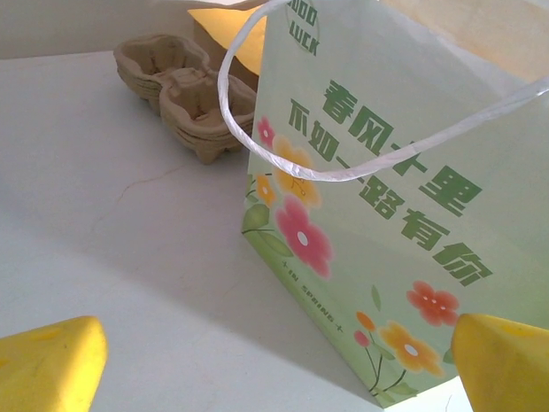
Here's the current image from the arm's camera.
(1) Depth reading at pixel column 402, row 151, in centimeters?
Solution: About 12.3 cm
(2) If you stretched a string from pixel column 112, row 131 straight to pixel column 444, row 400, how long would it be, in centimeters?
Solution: About 45.7 cm
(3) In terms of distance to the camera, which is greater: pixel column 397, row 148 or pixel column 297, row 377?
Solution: Pixel column 297, row 377
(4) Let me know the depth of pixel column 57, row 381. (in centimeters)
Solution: About 7.6 cm
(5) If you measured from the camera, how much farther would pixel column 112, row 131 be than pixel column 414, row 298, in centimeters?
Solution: About 24.2 cm
